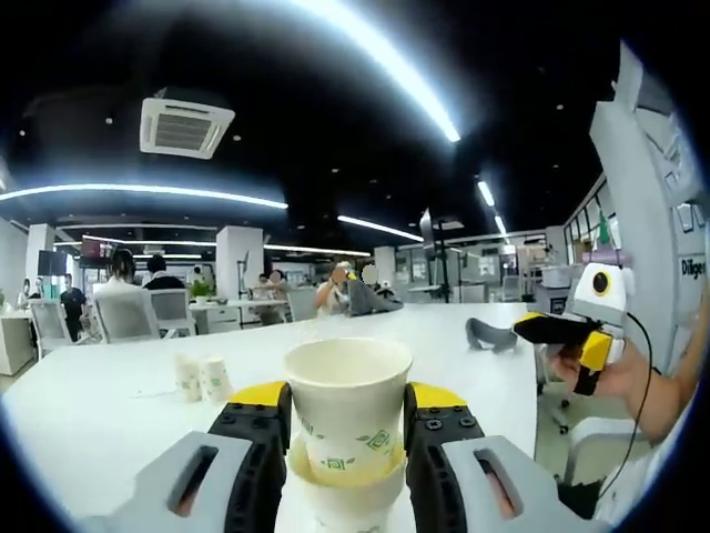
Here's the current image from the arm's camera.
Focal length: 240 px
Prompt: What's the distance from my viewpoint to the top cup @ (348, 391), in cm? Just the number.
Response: 9.1

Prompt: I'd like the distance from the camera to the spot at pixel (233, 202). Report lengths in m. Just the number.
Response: 3.792

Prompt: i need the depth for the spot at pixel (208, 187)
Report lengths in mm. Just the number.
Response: 2997

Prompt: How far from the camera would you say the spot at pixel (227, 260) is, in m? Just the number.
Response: 4.492

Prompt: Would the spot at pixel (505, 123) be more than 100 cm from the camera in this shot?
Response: Yes

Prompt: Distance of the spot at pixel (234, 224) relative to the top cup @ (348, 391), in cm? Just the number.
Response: 550.9

